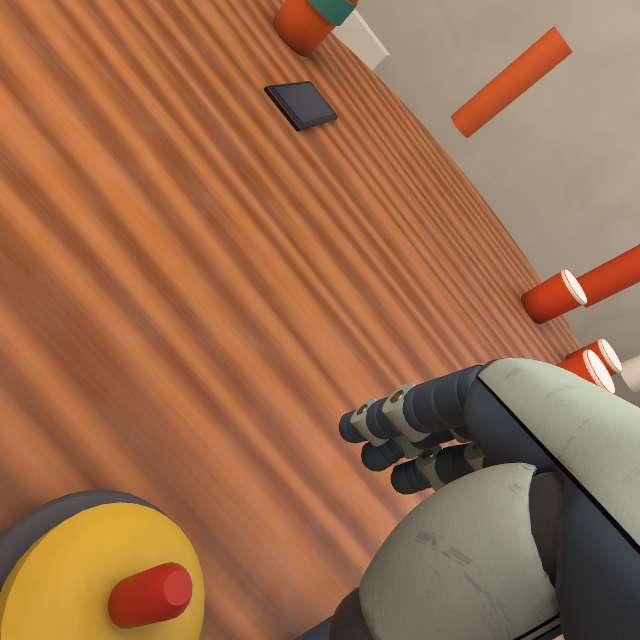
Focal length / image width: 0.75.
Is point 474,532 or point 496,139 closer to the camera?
point 474,532

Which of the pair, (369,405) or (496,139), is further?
(496,139)

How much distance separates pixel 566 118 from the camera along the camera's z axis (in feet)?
7.947

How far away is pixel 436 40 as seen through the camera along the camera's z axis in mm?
2495

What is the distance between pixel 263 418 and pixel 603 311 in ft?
9.508

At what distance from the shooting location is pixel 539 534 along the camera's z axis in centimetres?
6.9

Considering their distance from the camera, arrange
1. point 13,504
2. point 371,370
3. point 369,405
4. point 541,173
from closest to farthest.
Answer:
1. point 369,405
2. point 13,504
3. point 371,370
4. point 541,173

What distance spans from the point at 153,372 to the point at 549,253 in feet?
9.226

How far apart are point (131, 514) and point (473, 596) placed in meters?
0.208

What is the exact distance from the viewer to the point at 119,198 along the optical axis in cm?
40.4

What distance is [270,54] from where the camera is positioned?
0.755 m

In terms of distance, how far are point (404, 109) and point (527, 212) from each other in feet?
6.036

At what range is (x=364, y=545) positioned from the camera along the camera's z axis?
403 millimetres

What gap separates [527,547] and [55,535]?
21.6 cm

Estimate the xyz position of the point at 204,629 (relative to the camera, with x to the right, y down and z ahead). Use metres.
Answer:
(-0.068, 0.184, 0.287)

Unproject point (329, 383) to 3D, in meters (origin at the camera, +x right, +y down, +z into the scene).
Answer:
(0.009, 0.062, 0.472)

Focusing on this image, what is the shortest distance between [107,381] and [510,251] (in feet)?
3.423

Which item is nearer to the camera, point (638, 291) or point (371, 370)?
point (371, 370)

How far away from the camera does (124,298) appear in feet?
1.181

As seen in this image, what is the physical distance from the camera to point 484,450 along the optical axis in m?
0.097

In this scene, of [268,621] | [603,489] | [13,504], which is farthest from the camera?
[268,621]

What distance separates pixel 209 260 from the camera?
1.447 feet

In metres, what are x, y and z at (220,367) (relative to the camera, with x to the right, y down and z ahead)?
(-0.080, 0.038, 0.390)
